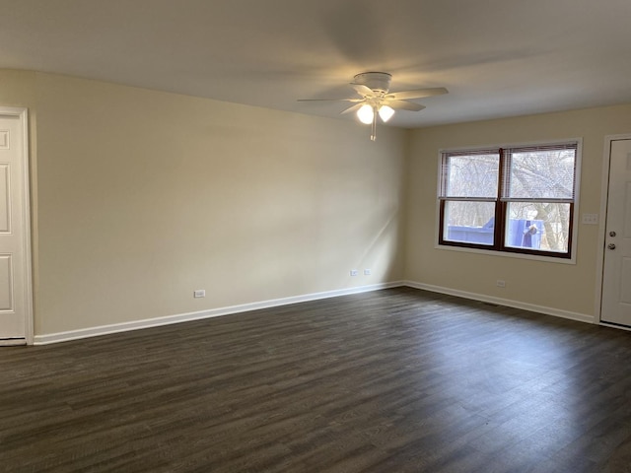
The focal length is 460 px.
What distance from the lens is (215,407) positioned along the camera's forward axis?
3105 mm

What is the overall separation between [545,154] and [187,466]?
213 inches

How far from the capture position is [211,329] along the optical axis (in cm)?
488

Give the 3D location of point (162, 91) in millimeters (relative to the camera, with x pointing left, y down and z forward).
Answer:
(1606, -1524, 4824)

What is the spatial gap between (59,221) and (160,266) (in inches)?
42.3

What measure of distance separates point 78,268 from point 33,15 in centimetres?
241

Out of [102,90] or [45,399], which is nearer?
[45,399]

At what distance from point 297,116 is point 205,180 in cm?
156

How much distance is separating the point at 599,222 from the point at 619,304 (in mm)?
959

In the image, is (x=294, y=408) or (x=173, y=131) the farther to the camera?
(x=173, y=131)

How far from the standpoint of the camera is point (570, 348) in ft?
14.7

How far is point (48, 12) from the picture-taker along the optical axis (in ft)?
9.18

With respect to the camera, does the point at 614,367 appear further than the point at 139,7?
Yes

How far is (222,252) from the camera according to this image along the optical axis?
5434 millimetres

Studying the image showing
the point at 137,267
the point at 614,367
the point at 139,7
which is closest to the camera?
the point at 139,7

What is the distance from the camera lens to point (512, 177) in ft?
20.1

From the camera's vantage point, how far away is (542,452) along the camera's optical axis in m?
2.61

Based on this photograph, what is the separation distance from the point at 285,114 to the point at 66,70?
8.34 ft

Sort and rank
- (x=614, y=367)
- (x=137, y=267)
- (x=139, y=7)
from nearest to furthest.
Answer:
(x=139, y=7) < (x=614, y=367) < (x=137, y=267)

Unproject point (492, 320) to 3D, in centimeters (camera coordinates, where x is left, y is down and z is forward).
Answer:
(-209, 99, 543)

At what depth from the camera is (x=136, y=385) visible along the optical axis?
11.3ft

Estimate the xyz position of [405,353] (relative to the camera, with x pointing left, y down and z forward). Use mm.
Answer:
(-833, 1078, 4250)

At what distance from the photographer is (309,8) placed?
8.79ft
